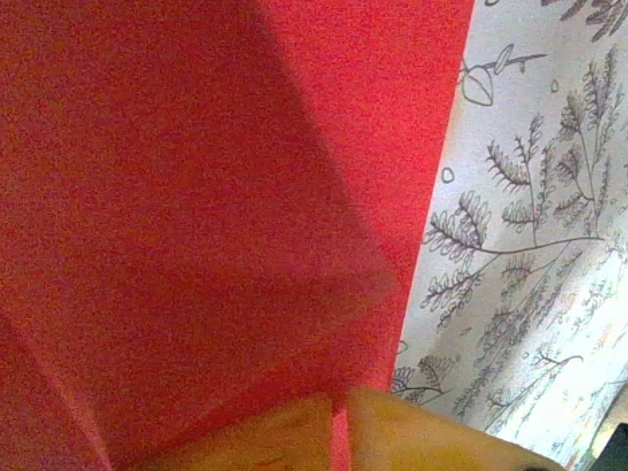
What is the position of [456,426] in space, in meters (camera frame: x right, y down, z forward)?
(0.021, 0.028, 0.075)

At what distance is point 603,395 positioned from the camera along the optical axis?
0.33 meters

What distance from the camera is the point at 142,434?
67 mm

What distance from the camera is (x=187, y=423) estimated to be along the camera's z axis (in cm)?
7.1

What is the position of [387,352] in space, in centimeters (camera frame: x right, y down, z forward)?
(1.4, 2.3, 10.2)

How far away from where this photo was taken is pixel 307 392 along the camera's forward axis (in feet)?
0.29

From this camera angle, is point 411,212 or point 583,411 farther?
point 583,411

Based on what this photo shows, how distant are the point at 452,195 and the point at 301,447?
0.05 m

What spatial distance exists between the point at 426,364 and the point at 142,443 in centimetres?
7.1

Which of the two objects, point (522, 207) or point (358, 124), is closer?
point (358, 124)

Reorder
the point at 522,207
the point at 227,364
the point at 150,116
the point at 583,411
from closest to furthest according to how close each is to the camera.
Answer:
the point at 150,116, the point at 227,364, the point at 522,207, the point at 583,411

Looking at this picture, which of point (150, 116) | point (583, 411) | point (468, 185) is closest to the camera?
point (150, 116)

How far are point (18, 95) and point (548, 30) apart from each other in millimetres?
93

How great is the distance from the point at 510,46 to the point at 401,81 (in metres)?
0.03

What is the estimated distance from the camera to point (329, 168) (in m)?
0.07

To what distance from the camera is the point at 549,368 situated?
0.20 metres

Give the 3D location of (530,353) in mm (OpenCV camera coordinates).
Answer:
(75, 41, 178)

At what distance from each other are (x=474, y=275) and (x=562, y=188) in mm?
40

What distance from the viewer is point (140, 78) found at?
0.159 feet

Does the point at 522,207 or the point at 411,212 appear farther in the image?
the point at 522,207

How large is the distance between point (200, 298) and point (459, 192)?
0.06m

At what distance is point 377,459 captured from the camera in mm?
67

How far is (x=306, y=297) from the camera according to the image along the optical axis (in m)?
0.08
